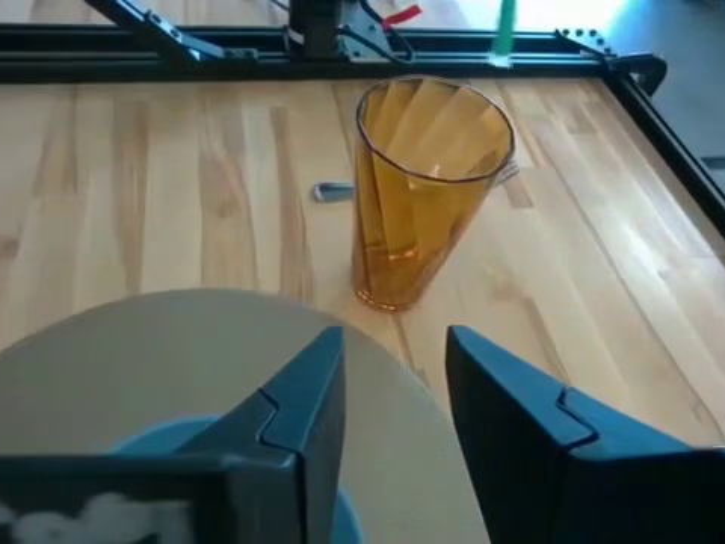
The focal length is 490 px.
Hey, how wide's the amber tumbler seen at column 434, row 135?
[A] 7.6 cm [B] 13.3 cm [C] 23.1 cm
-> [A] 7.6 cm
